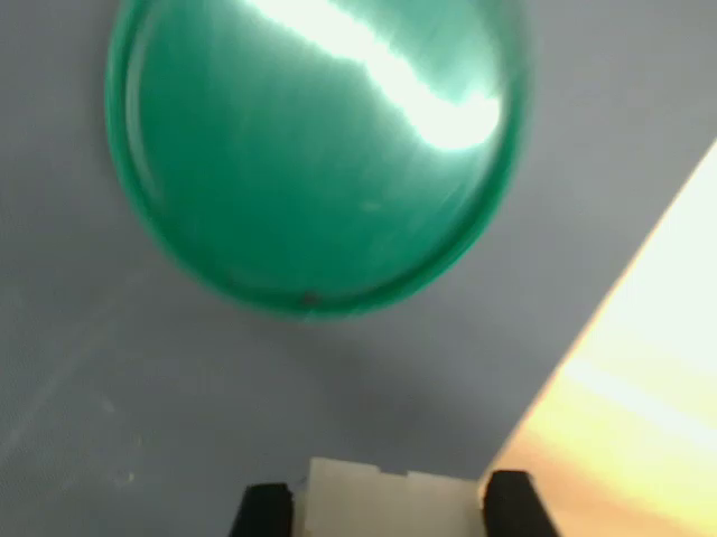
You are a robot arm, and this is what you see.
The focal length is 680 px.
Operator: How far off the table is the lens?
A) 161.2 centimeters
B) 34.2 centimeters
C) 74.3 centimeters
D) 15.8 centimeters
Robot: D
